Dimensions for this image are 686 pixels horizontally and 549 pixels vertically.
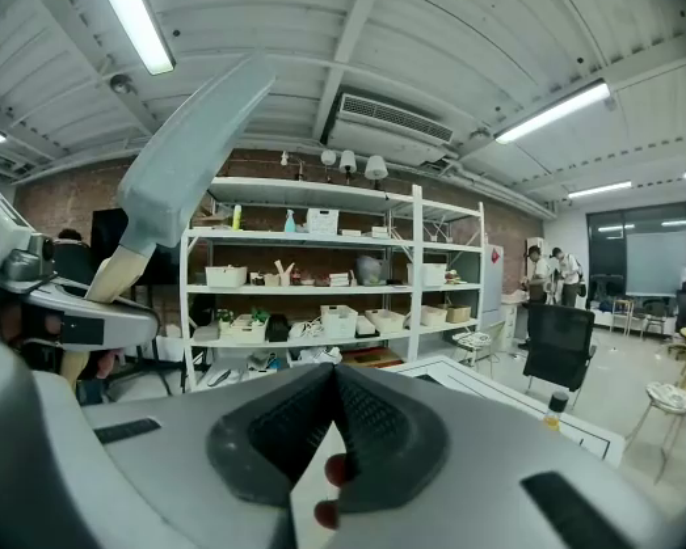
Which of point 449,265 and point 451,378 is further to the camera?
point 449,265

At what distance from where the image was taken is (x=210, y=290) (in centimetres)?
130.5

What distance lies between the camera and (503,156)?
225.3 centimetres

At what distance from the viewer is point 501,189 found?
256.0 cm

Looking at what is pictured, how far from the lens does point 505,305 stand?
2468 mm

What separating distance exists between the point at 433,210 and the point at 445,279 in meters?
0.779

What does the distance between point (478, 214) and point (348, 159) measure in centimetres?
164.0

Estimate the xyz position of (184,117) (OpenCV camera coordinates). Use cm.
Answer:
(-10.1, -10.2, 8.4)

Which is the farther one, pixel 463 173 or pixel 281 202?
pixel 463 173

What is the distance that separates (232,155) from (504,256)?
4.642 metres

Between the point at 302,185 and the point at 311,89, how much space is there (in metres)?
1.107

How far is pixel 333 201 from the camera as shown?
1916 millimetres

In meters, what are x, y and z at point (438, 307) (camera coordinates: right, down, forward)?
(1.166, 0.401, 2.280)

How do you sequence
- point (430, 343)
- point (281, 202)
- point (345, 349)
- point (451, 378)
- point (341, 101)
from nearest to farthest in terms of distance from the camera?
point (451, 378)
point (341, 101)
point (281, 202)
point (345, 349)
point (430, 343)

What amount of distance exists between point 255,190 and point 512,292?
465.9cm

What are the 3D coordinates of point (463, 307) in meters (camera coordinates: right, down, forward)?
(1.408, 0.386, 2.114)

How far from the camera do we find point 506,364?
2.080 m

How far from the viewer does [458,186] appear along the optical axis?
2.795 metres

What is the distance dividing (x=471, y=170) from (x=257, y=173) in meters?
3.391

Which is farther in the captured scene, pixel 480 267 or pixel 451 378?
pixel 480 267

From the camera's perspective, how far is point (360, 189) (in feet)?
5.330

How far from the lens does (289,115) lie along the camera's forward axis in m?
1.872

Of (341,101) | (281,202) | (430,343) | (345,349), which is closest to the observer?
(341,101)
